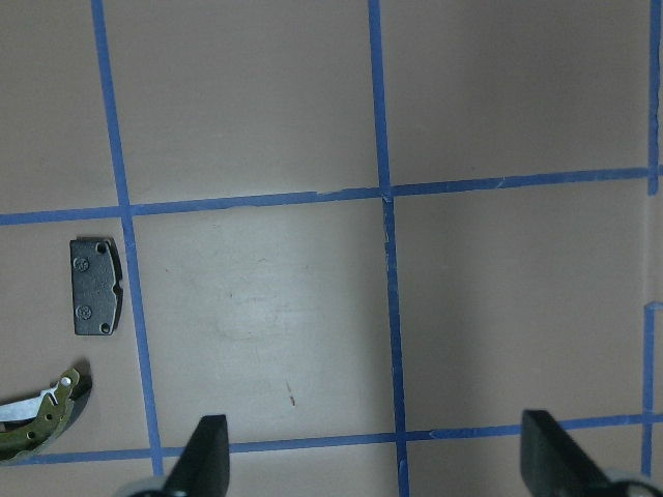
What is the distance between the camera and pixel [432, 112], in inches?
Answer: Approx. 16.8 in.
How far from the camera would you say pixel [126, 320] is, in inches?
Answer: Approx. 17.9 in.
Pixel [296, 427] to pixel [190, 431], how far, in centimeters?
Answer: Approx. 10.5 cm.
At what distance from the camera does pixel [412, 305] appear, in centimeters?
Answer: Approx. 45.1 cm.
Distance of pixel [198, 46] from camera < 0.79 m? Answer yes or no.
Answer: Yes.
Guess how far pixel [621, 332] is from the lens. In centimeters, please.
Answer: Approx. 45.4 cm.
